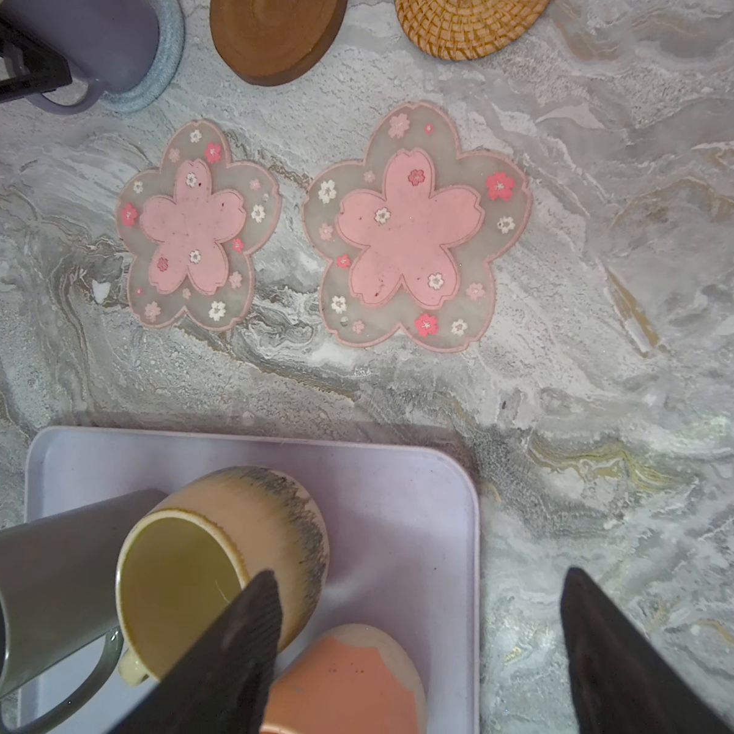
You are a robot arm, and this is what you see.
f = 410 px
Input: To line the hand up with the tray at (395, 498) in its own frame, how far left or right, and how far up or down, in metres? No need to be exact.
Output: The in-plane displacement from the gripper axis to the tray at (395, 498) amounts to 0.01 metres to the left and 0.11 metres down.
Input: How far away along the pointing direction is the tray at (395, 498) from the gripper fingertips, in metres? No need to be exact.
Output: For the fingertips to be even with the tray at (395, 498), the arm must advance 0.14 metres.
